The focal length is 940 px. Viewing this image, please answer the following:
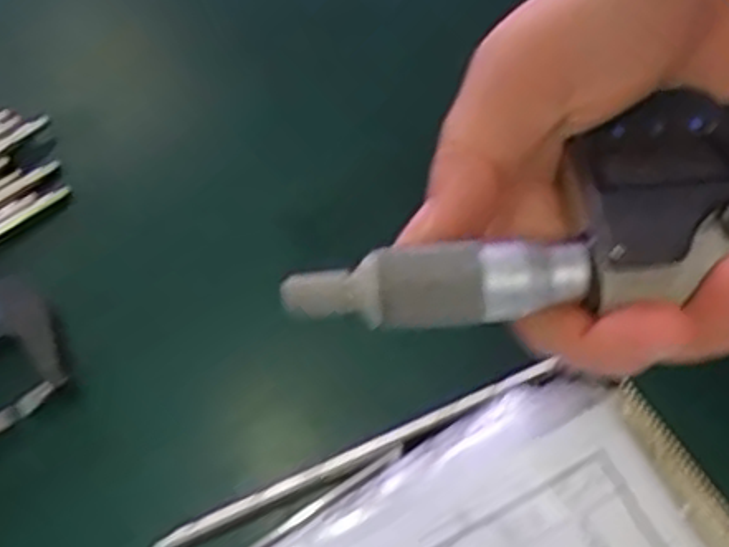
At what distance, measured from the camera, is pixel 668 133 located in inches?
8.86

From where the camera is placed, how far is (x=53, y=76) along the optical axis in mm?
435

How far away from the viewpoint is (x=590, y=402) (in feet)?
0.785

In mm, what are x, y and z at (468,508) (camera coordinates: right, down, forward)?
(26, 58, 230)

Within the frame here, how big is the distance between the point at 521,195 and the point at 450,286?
3.7 centimetres

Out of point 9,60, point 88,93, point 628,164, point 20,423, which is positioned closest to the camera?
point 628,164

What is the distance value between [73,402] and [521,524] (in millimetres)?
180

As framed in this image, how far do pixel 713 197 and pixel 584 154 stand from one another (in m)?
0.032

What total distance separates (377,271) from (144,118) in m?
0.305

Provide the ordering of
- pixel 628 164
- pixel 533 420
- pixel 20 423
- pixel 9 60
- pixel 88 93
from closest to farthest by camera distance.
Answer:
pixel 628 164
pixel 533 420
pixel 20 423
pixel 9 60
pixel 88 93

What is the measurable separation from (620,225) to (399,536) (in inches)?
3.57

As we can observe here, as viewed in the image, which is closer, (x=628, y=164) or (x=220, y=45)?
(x=628, y=164)

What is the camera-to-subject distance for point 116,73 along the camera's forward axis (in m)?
0.458

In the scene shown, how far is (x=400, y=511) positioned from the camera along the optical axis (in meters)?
0.229

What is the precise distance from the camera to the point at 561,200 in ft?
0.768

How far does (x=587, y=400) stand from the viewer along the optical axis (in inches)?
9.46

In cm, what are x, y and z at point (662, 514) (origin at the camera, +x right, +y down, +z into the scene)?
(7.4, 6.0, 22.9)

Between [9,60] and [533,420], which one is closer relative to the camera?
[533,420]

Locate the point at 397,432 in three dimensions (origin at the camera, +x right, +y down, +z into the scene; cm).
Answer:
(1.2, 5.4, 32.3)

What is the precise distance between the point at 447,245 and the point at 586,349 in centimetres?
3.9

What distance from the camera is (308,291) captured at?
212mm

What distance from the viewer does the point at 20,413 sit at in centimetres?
33.1
